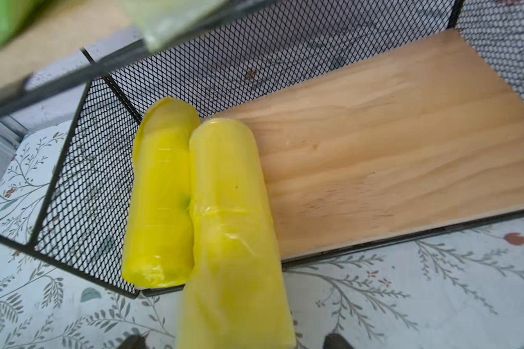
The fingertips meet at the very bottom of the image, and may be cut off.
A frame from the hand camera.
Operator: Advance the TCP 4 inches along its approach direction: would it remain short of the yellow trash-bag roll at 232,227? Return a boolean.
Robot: false
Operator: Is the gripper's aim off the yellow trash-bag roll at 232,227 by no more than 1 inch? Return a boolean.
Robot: true
